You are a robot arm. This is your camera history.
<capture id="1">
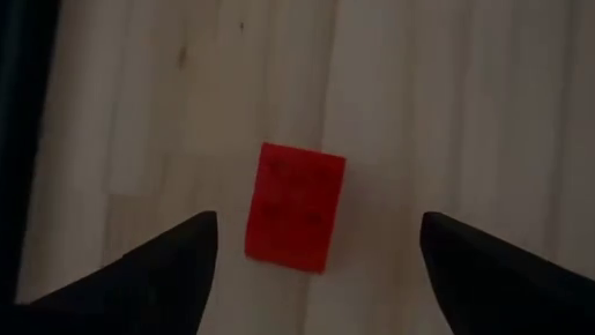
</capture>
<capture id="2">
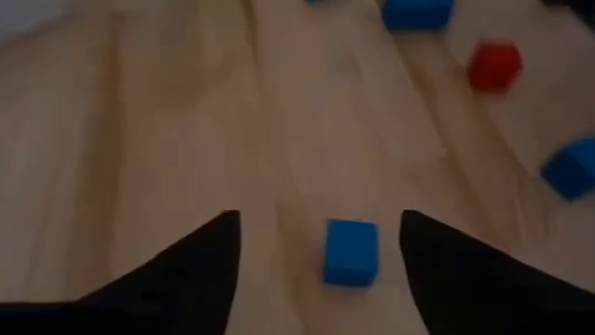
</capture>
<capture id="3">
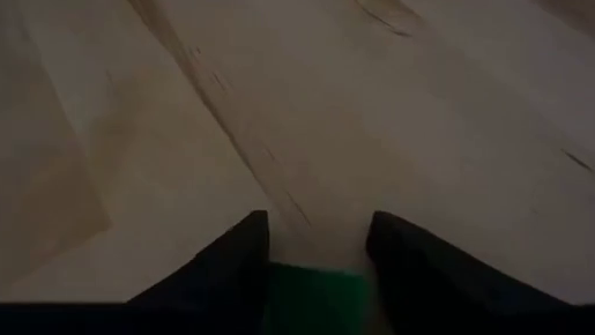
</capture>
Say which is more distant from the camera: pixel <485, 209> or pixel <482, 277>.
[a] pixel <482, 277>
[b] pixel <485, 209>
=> b
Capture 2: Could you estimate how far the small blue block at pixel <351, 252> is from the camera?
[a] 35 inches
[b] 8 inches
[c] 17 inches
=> b
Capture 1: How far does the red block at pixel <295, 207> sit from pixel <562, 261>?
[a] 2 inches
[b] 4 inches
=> b
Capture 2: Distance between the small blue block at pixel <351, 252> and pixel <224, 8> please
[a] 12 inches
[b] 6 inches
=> a
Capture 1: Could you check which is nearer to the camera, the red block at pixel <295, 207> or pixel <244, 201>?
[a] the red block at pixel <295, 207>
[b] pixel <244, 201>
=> a
